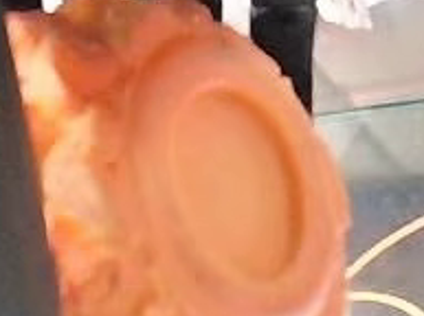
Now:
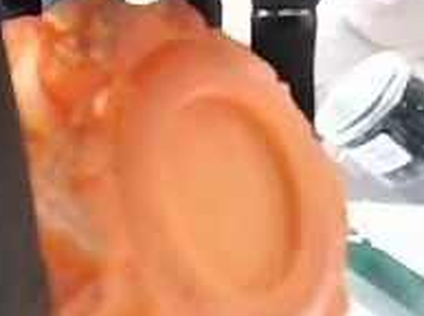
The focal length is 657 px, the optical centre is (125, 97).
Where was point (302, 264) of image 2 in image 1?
on the gripper
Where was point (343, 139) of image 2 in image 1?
hidden
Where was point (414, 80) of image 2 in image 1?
hidden
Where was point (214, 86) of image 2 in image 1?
moved
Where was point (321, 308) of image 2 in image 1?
on the gripper
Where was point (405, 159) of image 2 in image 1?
hidden
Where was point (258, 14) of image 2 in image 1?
on the gripper
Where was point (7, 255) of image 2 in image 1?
on the gripper
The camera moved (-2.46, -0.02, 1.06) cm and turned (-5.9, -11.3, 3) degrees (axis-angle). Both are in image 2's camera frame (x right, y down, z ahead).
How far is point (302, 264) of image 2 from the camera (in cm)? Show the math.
Match in image 1: it moves with the camera, so can't triangulate
Depth by eye ≈ 10.1 cm
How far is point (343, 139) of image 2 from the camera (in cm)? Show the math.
Match in image 1: hidden, so can't triangulate
Depth by eye ≈ 40.3 cm
